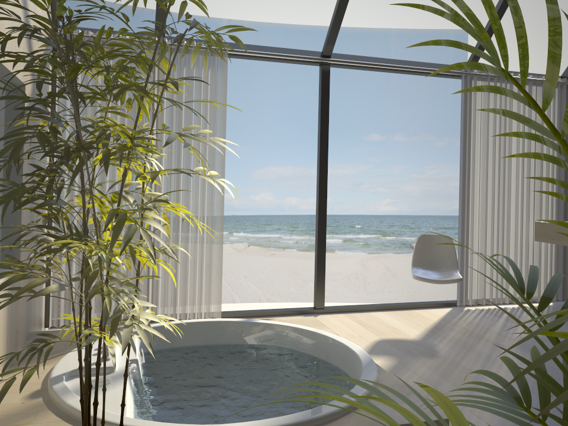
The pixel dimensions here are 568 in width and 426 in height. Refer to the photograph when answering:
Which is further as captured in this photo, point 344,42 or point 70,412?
point 344,42

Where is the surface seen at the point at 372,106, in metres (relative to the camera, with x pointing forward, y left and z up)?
(14.76, -2.52, 3.03)

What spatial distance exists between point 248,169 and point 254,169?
167 mm

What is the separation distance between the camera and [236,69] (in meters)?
14.3

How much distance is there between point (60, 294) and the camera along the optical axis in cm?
368

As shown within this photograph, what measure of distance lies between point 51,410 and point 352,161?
43.2 ft

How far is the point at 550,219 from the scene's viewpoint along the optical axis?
15.9 ft

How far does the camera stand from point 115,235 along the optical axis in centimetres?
118

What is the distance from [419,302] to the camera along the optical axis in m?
4.68

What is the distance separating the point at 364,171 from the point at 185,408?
12842mm

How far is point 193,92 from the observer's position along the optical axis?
3.83m

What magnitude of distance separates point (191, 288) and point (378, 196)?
11498 mm

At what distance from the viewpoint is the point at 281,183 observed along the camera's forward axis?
48.3 feet

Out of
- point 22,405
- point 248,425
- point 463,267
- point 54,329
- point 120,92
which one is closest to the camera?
point 120,92

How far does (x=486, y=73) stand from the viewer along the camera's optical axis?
180 inches

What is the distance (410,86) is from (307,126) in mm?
3165

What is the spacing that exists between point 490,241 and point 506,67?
4.37 metres

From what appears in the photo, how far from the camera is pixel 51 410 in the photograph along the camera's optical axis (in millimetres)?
2186

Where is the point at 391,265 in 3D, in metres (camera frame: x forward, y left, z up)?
(15.02, -3.07, -1.48)

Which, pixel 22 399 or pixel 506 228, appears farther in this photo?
pixel 506 228

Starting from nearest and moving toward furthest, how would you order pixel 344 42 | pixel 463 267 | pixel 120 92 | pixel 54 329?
pixel 120 92, pixel 54 329, pixel 463 267, pixel 344 42

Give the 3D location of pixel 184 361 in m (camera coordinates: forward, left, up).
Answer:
(3.11, 0.57, -0.86)

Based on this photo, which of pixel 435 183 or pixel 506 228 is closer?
pixel 506 228
